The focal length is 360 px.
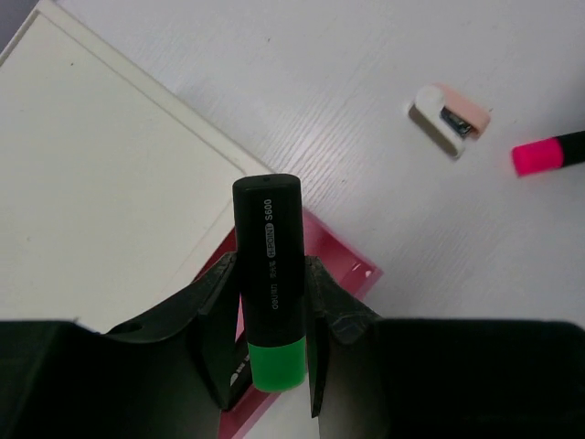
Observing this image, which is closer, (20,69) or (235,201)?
(235,201)

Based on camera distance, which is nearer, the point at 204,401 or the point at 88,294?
the point at 204,401

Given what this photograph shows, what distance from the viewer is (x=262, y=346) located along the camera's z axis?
0.146m

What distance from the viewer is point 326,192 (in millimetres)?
341

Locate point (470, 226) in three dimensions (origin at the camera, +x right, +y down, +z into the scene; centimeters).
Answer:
(16.8, 0.3, 32.5)

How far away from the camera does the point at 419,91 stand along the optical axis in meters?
0.309

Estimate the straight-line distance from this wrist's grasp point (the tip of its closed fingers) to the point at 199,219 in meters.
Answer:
0.059

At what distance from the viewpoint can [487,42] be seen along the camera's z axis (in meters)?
0.329

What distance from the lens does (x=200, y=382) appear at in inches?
3.08

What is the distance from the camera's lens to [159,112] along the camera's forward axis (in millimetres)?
193

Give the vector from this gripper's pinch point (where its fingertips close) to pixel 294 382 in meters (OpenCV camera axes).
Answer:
(0.009, 0.052, 0.004)

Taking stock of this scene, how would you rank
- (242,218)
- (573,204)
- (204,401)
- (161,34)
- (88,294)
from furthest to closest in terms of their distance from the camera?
1. (161,34)
2. (573,204)
3. (88,294)
4. (242,218)
5. (204,401)

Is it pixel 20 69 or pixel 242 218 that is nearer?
pixel 242 218

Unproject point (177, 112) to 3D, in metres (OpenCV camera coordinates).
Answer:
(-0.058, -0.059, 0.191)

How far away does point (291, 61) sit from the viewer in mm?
349

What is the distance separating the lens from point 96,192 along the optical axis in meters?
0.196

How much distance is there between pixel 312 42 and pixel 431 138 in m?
0.148

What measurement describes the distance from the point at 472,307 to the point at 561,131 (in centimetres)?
17.8

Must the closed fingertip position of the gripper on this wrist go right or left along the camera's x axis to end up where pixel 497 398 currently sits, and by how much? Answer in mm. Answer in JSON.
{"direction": "right", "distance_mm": 23}

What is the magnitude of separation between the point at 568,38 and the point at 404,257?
246mm

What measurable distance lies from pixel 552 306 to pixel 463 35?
26.0cm

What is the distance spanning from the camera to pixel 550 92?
32.1 centimetres

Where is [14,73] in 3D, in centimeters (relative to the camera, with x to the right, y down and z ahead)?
(-15.6, -8.6, 20.4)

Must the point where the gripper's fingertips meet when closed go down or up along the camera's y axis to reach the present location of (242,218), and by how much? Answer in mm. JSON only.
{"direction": "up", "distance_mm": 18}

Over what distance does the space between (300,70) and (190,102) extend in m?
0.114

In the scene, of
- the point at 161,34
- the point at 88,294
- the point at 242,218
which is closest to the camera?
the point at 242,218

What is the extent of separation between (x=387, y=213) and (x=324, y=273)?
23.1cm
